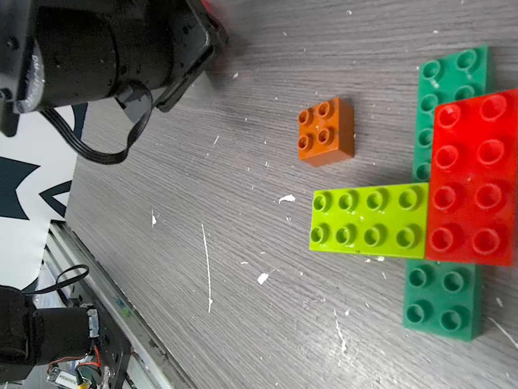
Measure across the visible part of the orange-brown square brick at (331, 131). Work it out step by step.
Physical size: about 3.6 cm
Opposite edges: (299, 132), (353, 131)
Size in pixels = sqrt((353 - 299)^2 + (132 - 131)^2) = 54 px
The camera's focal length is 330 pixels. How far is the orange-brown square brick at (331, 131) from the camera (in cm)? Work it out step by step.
Depth = focal length * physical size / size in pixels = 330 * 3.6 / 54 = 22.0 cm
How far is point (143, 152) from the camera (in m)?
0.437
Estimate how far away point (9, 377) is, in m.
0.378
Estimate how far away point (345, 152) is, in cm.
21.2
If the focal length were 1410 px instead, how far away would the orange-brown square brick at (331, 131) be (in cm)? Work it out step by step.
Depth = focal length * physical size / size in pixels = 1410 * 3.6 / 54 = 94.0 cm
